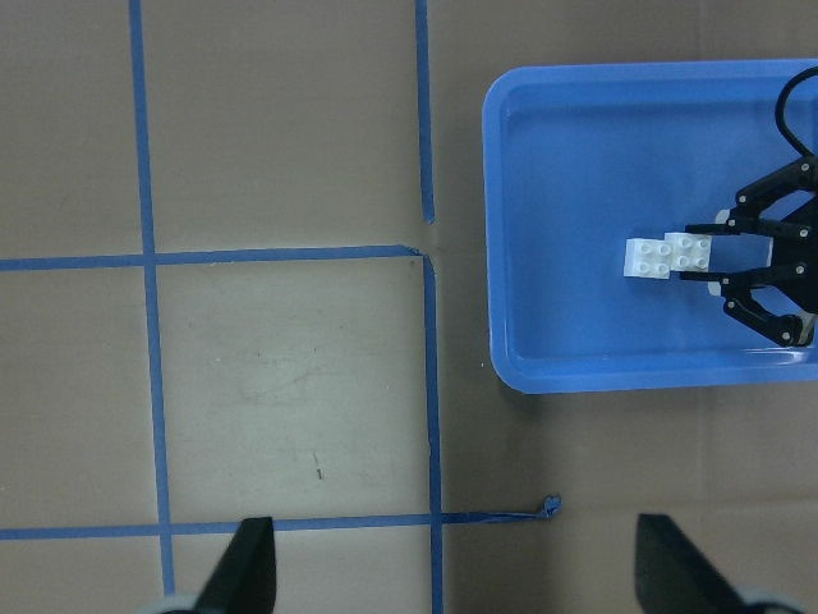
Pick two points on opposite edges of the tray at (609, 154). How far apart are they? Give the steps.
Actual span ≈ 26.5 cm
Edges: (649, 65), (659, 387)
Span in the image = √((659 - 649)² + (387 - 65)²) = 322 px
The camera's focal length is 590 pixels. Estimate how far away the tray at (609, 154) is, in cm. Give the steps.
Distance from the camera = focal length · actual span / span in the image = 590 · 26.5 / 322 = 48.6 cm
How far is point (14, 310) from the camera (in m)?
0.51
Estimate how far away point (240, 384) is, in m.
0.52
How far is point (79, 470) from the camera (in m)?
0.52
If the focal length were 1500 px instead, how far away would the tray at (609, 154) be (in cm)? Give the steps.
Distance from the camera = focal length · actual span / span in the image = 1500 · 26.5 / 322 = 123.4 cm
